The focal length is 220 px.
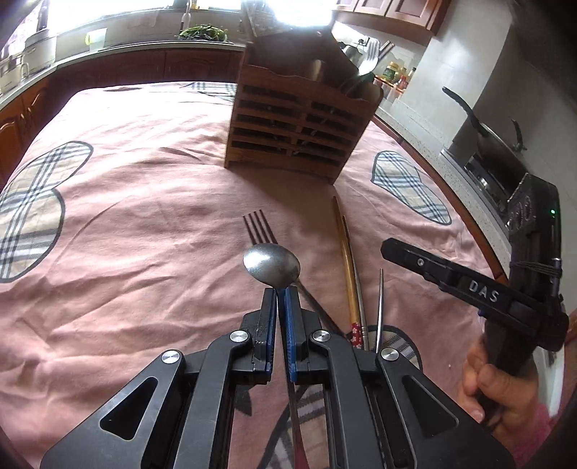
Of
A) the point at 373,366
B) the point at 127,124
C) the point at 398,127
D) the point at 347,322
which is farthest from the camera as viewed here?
the point at 398,127

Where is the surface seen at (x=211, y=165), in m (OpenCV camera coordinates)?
(-0.073, -0.078, 0.228)

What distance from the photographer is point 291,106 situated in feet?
0.62

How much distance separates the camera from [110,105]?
264mm

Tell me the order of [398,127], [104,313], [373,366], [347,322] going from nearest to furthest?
[373,366]
[104,313]
[347,322]
[398,127]

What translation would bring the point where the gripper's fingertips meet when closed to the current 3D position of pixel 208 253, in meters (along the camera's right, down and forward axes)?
(-0.052, -0.022, 0.032)

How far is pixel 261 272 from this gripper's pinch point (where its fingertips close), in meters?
0.02

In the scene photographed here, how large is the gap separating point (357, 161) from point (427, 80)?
2.598 feet

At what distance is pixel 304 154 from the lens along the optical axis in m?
0.24

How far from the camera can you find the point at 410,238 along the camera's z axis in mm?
255

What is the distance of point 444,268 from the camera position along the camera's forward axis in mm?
114

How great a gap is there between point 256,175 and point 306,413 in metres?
0.23

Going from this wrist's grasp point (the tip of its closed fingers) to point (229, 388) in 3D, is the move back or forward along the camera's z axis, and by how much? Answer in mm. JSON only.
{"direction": "back", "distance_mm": 77}

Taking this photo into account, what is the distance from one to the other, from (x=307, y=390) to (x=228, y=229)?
5.43 inches

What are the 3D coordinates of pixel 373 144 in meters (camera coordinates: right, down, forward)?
(0.208, -0.202, 0.425)

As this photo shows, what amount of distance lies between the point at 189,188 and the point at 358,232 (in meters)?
0.18

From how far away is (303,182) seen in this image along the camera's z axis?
0.26 meters

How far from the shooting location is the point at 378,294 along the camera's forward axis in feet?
0.60

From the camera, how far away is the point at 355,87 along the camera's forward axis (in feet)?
0.69

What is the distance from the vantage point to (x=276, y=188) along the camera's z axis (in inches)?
9.21

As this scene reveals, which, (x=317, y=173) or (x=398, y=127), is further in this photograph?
(x=398, y=127)

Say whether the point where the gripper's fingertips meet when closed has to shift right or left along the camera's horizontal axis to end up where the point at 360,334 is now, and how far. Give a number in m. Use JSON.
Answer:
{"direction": "right", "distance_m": 0.064}

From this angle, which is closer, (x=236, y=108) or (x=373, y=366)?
(x=373, y=366)

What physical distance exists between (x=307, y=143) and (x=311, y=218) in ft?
0.28

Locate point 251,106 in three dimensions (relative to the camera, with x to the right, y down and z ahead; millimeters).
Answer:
(-24, -123, 184)

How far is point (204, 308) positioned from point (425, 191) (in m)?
0.42

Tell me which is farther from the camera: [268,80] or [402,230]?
[402,230]
